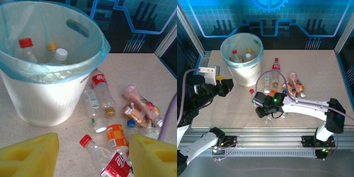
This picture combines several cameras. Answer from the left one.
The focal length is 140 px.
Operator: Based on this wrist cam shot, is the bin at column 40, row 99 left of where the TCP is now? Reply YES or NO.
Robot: YES.
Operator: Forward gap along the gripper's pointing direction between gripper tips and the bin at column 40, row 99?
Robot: Close to 21.7 cm.
